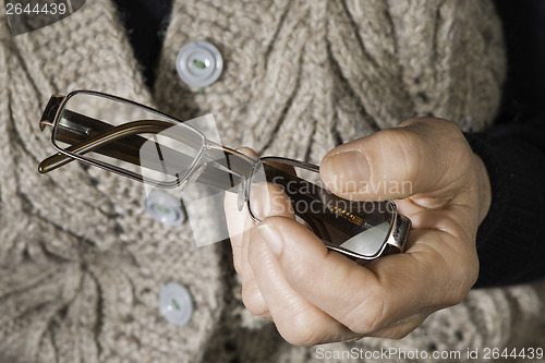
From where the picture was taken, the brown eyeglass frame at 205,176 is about 25.5 centimeters away.
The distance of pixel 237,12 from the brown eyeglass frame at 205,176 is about 7.5 centimeters.
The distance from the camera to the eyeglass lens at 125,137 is 24.6 centimeters.
